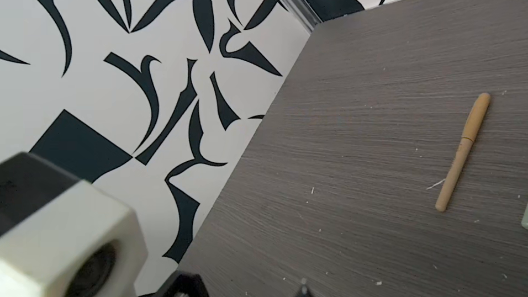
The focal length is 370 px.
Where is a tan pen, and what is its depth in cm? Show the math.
Location: (476, 115)
Opposite edges: (439, 211), (485, 92)
Span in pixels = √((485 - 439)² + (211 - 92)²) = 128 px
Actual span ≈ 13.9 cm
Distance from the camera = focal length × actual span / span in pixels = 370 × 13.9 / 128 = 40.2 cm
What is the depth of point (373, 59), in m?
0.628
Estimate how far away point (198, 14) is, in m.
0.753
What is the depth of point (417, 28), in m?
0.595
